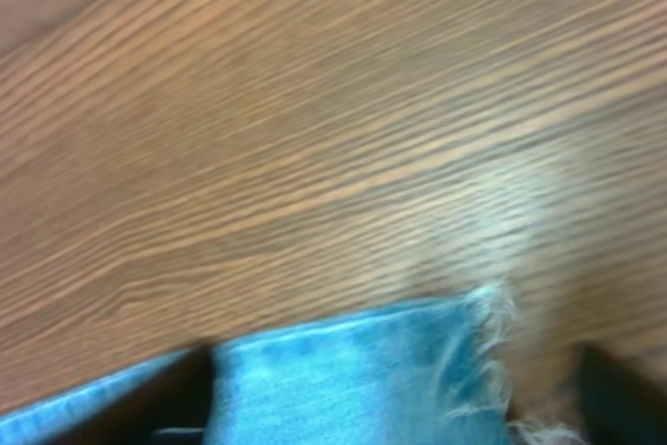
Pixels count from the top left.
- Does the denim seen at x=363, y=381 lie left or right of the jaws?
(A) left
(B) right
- A
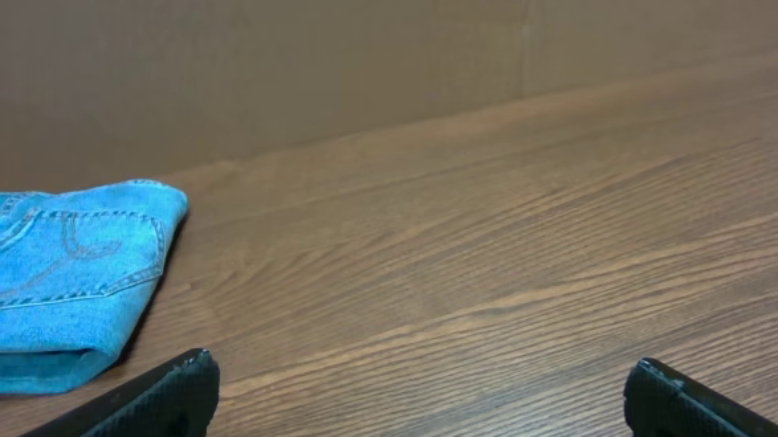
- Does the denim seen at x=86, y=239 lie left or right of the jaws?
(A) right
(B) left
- B
